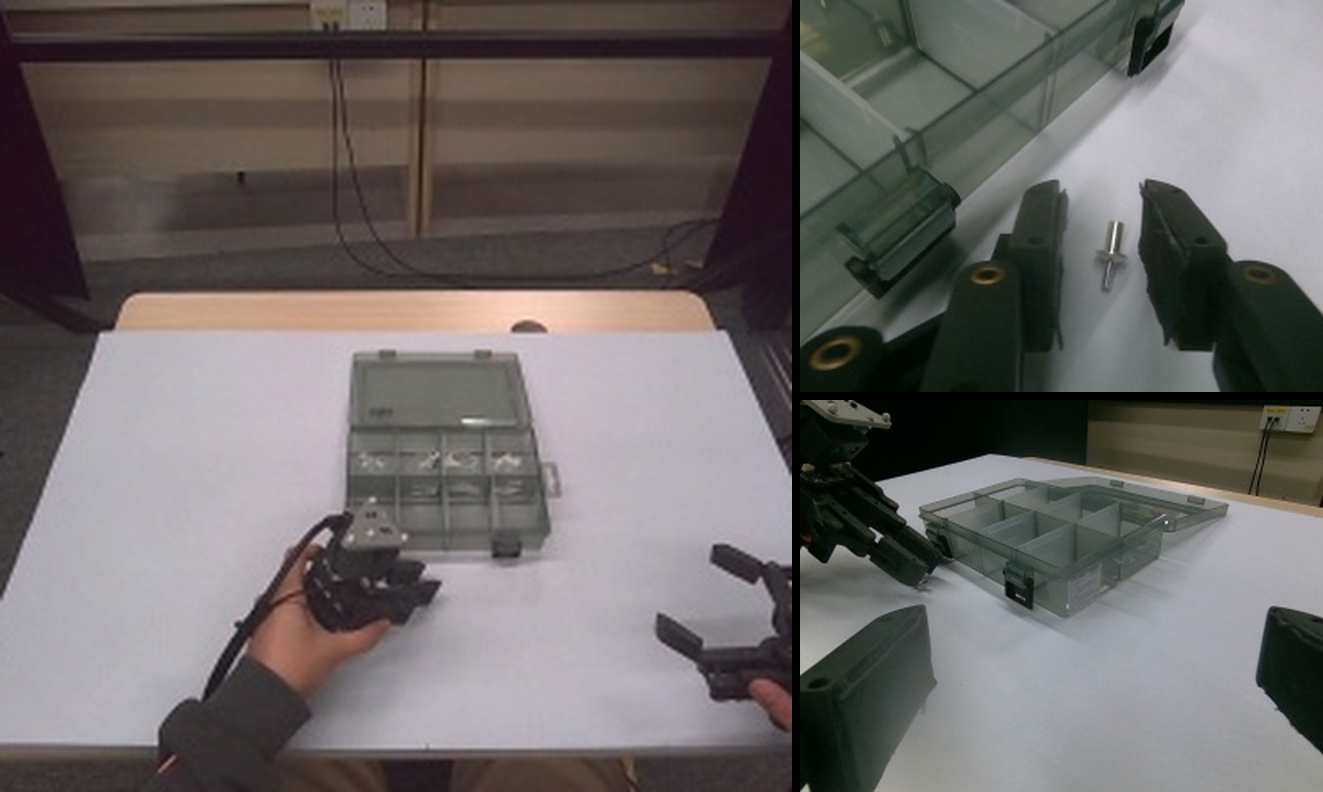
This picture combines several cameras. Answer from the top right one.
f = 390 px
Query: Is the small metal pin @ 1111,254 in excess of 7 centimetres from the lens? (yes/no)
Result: Yes.
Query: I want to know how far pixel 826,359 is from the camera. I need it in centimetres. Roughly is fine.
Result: Depth: 5 centimetres.
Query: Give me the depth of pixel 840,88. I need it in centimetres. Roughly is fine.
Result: I'd estimate 8 centimetres.
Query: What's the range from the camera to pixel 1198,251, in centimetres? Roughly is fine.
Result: Looks like 7 centimetres.
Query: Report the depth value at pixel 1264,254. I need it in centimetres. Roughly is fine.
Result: 13 centimetres or so.
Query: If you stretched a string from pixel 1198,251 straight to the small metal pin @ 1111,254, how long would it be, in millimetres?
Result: Just about 47 millimetres.
